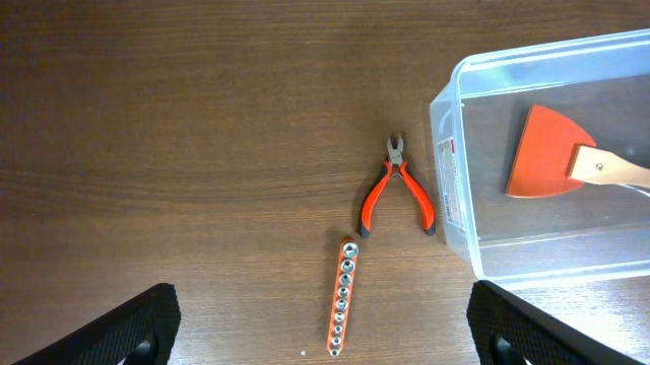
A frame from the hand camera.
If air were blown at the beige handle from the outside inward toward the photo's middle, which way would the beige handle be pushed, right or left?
left
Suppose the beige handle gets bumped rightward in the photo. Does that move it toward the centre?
no
